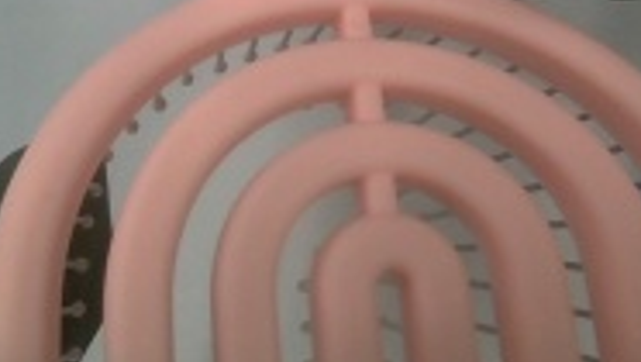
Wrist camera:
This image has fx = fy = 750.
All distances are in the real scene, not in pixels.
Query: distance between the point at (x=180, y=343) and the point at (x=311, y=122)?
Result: 62 millimeters
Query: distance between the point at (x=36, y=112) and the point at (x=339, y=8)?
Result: 131 millimeters
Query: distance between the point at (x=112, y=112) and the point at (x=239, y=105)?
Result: 12 millimeters
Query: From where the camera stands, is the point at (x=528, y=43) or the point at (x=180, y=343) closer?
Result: The point at (x=528, y=43)
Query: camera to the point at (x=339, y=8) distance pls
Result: 75 millimeters
